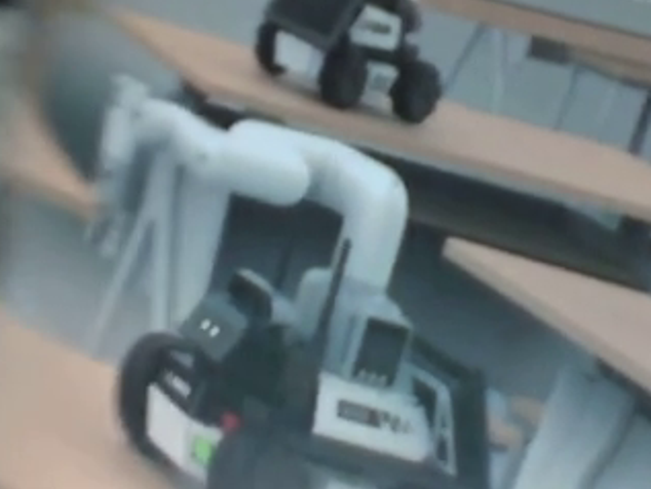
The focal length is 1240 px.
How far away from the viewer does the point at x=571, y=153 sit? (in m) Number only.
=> 0.166
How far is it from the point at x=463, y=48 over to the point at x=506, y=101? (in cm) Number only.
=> 1.1
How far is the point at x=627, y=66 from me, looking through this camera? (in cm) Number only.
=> 16.1
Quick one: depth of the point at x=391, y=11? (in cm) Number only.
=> 18.5
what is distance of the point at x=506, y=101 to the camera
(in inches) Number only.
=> 6.8
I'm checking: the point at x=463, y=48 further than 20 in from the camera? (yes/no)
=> No
